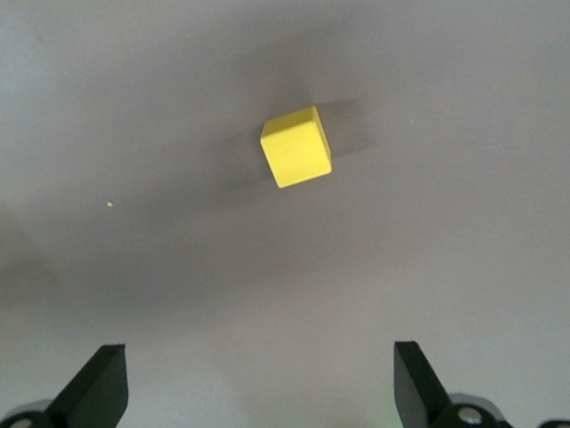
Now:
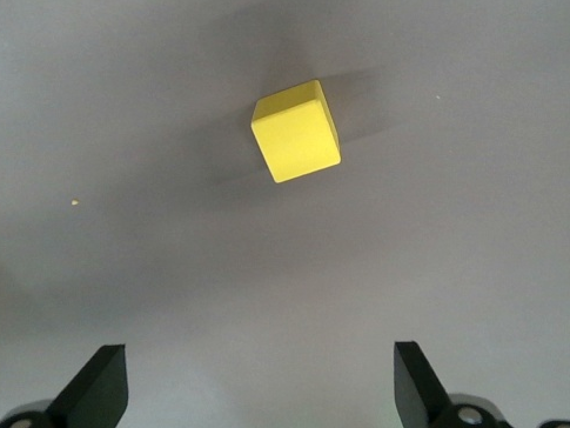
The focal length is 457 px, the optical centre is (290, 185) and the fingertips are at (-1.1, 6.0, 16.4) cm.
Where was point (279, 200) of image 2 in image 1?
[282, 204]
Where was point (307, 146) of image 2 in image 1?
[305, 157]
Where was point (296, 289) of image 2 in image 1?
[296, 285]
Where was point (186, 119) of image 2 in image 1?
[206, 135]
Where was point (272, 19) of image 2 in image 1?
[278, 57]
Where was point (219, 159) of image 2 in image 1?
[232, 169]
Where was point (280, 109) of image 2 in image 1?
[283, 128]
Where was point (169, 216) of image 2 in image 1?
[188, 218]
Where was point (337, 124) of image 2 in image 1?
[330, 140]
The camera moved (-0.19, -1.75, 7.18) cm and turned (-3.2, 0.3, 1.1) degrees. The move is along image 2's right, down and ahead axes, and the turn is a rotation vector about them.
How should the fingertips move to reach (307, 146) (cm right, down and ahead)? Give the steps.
Same point in image 1: (305, 157)
Lens distortion: small, but the parallax is too slight for a reliable depth
Depth ≈ 30.2 cm
Right of the camera = (x - centre x) · depth / focal length = (307 - 290) · 30.2 / 457 = 1.1 cm
Down from the camera = (y - centre y) · depth / focal length = (146 - 185) · 30.2 / 457 = -2.6 cm
From the fingertips = (right, down, depth) - fingertips = (1.1, -2.6, 30.2) - (-1.1, 6.0, 16.4) = (2.2, -8.6, 13.8) cm
Between the fingers? no
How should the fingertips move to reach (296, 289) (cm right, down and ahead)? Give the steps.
Same point in image 1: (296, 285)
Lens distortion: small
Corrected for the turn = (296, 285) rotated by (3.2, -0.3, -1.1) degrees = (295, 258)
Disparity in y = 258 - 289 = -31 px
Pixels from centre = 258 - 185 = 73 px
Depth = (focal length · move down - pixels from centre · move ahead) / disparity = (457 · (-1.75) - 73 · 7.18) / (-31) = (-799.75 - 524.14) / (-31) = -1323.89 / (-31) = 42.7 cm
Right of the camera = (x - centre x) · depth / focal length = (296 - 290) · 42.7 / 457 = 0.6 cm
Down from the camera = (y - centre y) · depth / focal length = (289 - 185) · 42.7 / 457 = 9.7 cm
From the fingertips = (right, down, depth) - fingertips = (0.6, 9.7, 42.7) - (-1.1, 6.0, 16.4) = (1.7, 3.7, 26.3) cm
Between the fingers? no
